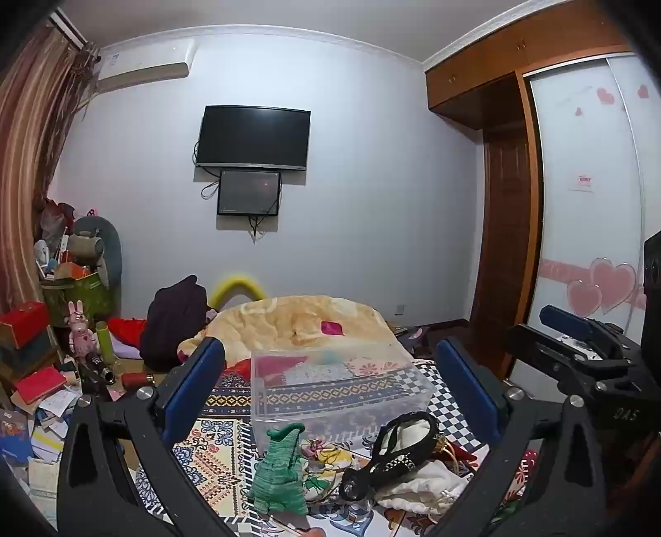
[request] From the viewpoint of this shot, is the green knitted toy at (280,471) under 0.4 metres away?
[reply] Yes
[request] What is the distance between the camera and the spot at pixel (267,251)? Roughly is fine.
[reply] ~1.7 metres
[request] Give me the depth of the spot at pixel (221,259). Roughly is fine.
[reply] ~1.6 metres
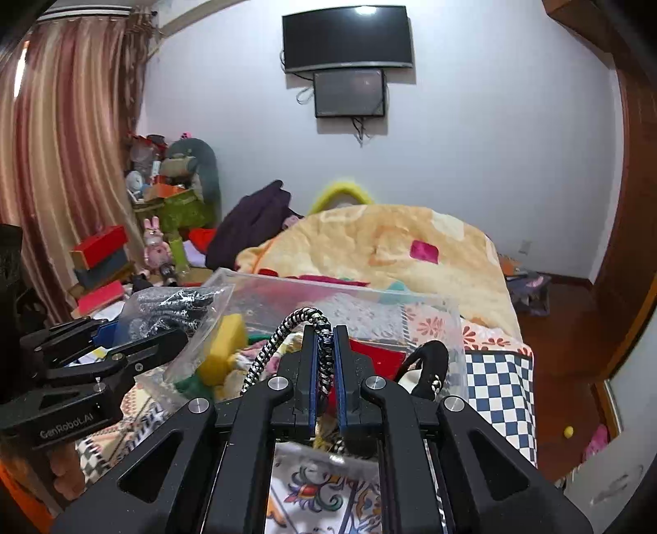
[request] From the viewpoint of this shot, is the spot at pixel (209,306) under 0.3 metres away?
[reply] Yes
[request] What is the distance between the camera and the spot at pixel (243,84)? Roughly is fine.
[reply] ~1.3 metres
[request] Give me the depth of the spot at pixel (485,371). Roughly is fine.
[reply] ~0.2 metres
